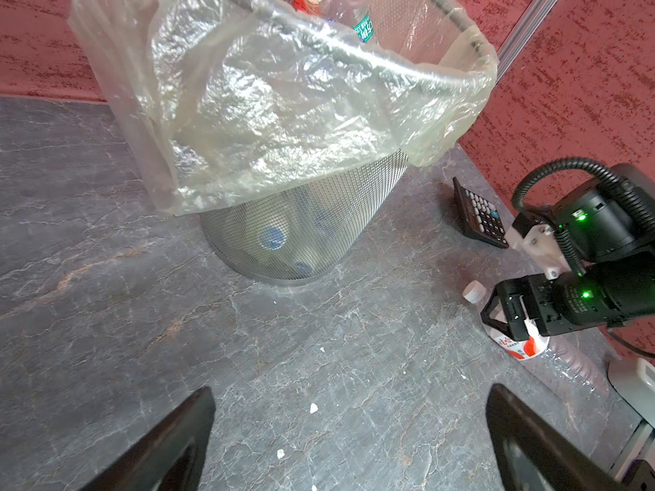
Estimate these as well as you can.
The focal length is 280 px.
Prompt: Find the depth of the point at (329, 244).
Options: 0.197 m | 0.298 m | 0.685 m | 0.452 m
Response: 0.298 m

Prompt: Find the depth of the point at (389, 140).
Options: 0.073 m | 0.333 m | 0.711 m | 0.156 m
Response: 0.156 m

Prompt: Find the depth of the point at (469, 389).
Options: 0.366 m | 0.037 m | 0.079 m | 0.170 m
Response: 0.366 m

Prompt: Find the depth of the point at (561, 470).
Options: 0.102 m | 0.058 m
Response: 0.058 m

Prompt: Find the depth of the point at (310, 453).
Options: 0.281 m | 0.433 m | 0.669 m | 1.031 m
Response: 0.281 m

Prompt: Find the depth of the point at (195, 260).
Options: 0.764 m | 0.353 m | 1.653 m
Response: 0.353 m

